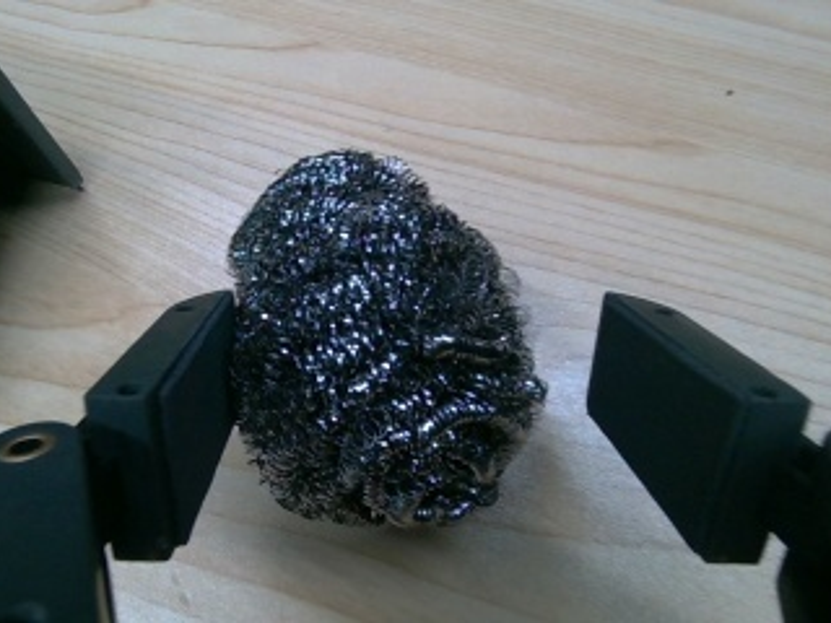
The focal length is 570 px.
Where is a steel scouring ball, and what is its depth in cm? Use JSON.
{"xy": [388, 388], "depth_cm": 7.4}
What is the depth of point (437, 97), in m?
0.16
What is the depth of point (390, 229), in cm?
8.3
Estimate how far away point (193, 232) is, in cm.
14.8
